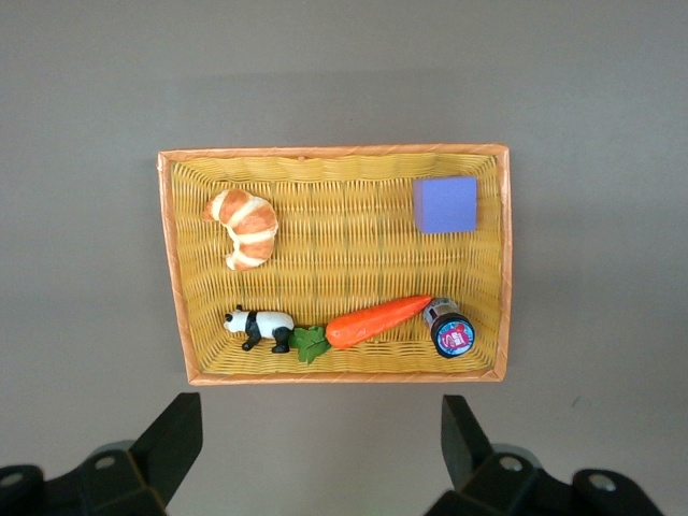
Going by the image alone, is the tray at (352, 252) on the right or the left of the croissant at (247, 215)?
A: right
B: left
A

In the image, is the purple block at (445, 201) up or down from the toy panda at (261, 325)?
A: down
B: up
B

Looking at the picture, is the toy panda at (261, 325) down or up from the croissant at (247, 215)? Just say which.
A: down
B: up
A

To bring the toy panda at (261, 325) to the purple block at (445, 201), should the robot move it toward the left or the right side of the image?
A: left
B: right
B

